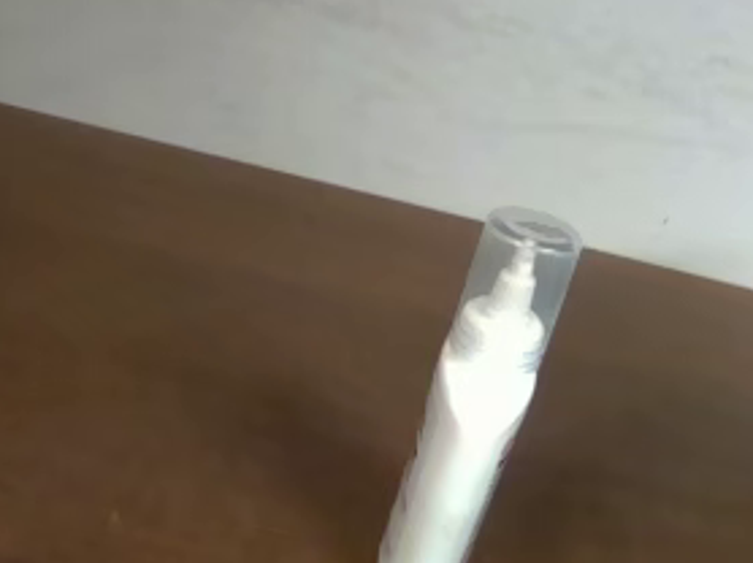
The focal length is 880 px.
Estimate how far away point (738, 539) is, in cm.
38.7
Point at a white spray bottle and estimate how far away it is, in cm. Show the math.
Position in the image: (529, 247)
Edge pixels: (432, 399), (517, 427)
Size in pixels = √((517 − 432)² + (427 − 399)²) = 89 px
Physical size ≈ 2.7 cm
Distance from the camera = focal length × physical size / size in pixels = 880 × 2.7 / 89 = 26.7 cm
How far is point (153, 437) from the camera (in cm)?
36.2
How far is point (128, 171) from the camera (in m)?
0.58
